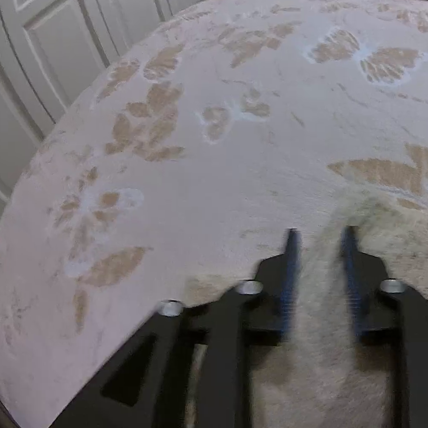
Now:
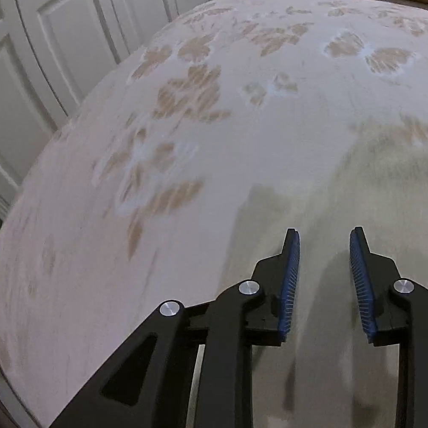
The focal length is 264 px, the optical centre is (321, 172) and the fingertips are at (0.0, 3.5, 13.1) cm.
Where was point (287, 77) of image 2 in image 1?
[258, 92]
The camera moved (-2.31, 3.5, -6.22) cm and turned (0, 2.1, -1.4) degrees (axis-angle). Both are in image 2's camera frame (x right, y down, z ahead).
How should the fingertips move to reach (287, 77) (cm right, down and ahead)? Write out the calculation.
In image 1: (258, 92)
Lens distortion: small
Corrected for the turn = (258, 92) rotated by (0, -2.1, 1.4) degrees = (250, 90)
Parallax in x = 250 - 287 = -37 px
Pixels from centre = 250 - 321 = -71 px
Depth = (focal length * move right - pixels from centre * move ahead) / parallax = (264 * (-2.31) - (-71) * (-6.22)) / (-37) = (-609.84 - 441.62) / (-37) = -1051.46 / (-37) = 28.4 cm
Right of the camera ≈ -3.8 cm
Down from the camera ≈ -10.8 cm
From the fingertips = (right, down, depth) - fingertips = (-3.8, -10.8, 28.4) - (0.0, 3.5, 13.1) = (-3.8, -14.3, 15.3) cm
Between the fingers? no
